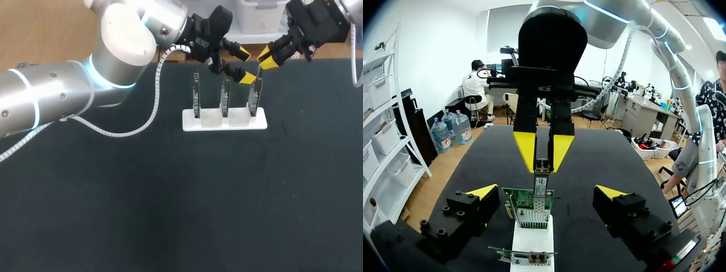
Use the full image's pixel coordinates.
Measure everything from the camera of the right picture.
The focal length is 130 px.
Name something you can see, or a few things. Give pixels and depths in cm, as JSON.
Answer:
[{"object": "module", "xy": [542, 168], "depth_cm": 11.5}]

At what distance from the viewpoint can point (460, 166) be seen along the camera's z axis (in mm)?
360

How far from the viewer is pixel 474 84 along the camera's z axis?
1815 millimetres

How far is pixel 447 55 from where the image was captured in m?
1.562

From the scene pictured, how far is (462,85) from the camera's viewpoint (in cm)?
215.7

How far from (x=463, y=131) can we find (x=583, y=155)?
5.689 ft

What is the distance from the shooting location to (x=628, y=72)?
2335mm

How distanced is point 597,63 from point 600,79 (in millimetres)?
382

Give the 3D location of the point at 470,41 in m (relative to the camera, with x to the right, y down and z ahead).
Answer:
(-1.696, -2.162, 2.043)

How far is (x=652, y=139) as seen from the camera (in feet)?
5.157

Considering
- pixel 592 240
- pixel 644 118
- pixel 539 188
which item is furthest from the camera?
pixel 644 118

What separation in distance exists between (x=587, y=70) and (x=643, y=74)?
1.484 meters

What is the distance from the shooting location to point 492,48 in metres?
2.358

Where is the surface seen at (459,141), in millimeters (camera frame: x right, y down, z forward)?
(-1264, 72, 1655)

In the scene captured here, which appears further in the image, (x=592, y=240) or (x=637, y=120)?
(x=637, y=120)

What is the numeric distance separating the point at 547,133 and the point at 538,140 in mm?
71

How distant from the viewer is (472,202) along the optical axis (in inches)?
2.43

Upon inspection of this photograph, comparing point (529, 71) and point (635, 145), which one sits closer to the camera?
point (529, 71)
